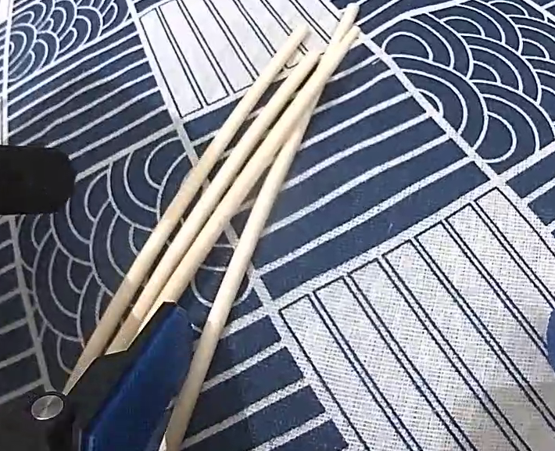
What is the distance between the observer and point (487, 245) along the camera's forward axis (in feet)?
0.408

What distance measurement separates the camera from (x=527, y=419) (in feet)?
0.333

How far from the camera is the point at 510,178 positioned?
132 millimetres

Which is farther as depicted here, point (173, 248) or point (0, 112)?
point (0, 112)

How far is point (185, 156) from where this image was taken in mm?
159

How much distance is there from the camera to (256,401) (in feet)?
0.388

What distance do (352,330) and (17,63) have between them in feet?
0.677

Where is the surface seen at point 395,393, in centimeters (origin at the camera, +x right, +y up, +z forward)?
(2.8, -4.2, 11.2)

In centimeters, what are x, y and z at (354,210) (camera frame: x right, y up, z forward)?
(2.2, 0.4, 13.8)

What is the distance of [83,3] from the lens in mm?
221

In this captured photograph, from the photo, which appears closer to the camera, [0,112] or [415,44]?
[415,44]

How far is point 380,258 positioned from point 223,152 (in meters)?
0.062

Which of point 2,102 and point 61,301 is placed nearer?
point 61,301

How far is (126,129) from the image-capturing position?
0.561 ft

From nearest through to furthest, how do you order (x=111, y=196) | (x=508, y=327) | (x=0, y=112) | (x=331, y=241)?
(x=508, y=327) < (x=331, y=241) < (x=111, y=196) < (x=0, y=112)

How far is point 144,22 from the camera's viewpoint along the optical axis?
200 mm

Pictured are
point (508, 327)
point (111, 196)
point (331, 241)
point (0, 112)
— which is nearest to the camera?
point (508, 327)

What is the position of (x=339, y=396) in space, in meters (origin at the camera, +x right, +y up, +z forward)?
(0.014, -0.043, 0.115)

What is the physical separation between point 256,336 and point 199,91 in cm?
9.4

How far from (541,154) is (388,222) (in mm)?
55

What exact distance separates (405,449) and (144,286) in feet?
0.280

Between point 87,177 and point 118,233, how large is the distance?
2.9 centimetres

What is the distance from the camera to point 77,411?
7.7 centimetres
